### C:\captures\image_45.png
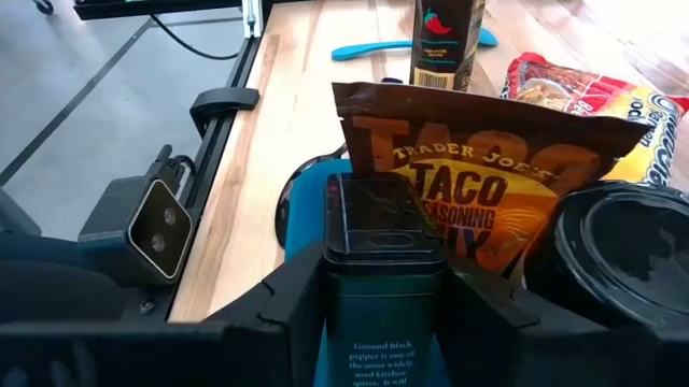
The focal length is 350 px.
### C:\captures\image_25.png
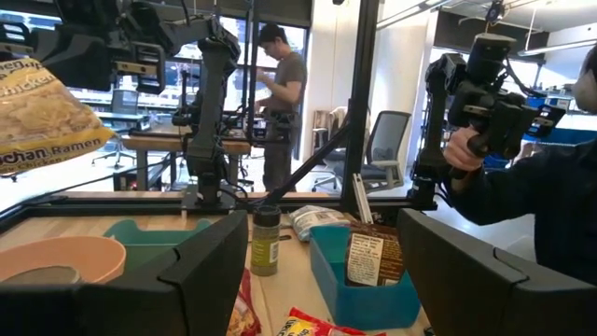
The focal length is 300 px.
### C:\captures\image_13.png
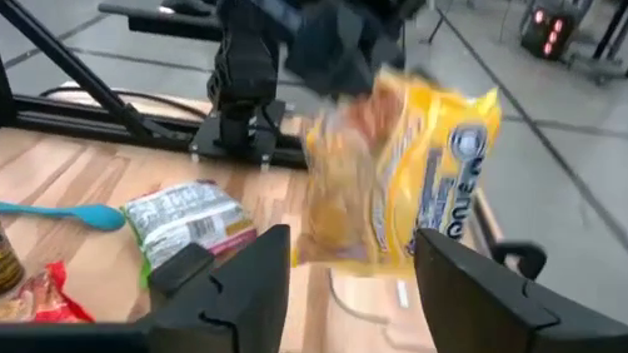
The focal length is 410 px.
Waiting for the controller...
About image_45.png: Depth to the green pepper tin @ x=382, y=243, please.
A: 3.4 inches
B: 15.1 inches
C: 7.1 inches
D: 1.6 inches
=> A
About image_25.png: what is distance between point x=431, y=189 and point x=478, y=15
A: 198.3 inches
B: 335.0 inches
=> A
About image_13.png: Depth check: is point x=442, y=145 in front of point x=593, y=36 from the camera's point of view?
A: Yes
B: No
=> A
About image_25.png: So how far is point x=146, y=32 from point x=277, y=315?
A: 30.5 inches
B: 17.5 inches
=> B
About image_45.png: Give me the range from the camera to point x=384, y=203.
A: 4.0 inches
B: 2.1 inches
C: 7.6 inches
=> A
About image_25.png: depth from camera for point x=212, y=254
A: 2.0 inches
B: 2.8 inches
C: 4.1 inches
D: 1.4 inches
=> B
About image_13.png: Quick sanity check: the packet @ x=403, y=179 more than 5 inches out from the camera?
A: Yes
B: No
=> A
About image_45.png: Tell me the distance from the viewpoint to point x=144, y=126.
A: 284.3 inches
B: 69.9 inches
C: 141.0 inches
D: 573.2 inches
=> B
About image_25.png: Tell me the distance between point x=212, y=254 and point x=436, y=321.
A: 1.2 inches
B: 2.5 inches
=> B
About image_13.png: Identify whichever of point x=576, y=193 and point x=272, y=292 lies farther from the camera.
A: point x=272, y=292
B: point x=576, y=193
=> B
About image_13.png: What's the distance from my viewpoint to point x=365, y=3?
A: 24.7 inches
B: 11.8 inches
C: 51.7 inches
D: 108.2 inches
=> B
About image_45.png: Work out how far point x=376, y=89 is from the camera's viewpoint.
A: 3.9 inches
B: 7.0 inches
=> A
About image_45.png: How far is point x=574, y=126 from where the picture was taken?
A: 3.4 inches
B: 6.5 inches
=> A
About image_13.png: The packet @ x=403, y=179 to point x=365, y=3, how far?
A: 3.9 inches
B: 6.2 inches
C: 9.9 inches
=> B
